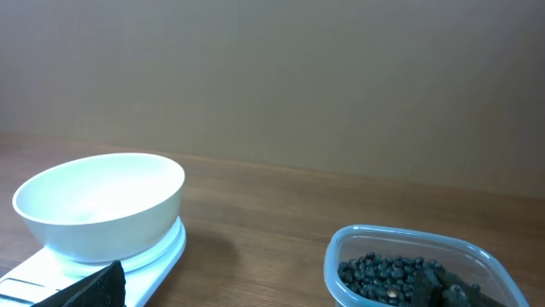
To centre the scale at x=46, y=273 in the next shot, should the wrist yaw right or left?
left
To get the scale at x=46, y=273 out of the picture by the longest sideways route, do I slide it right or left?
right
